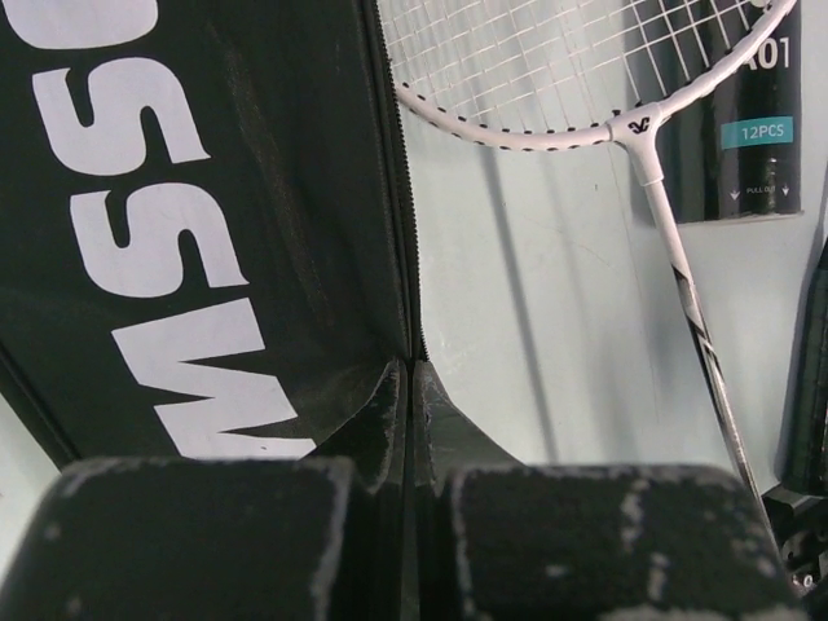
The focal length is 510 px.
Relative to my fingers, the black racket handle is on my right.
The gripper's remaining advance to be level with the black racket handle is 7.7 cm.
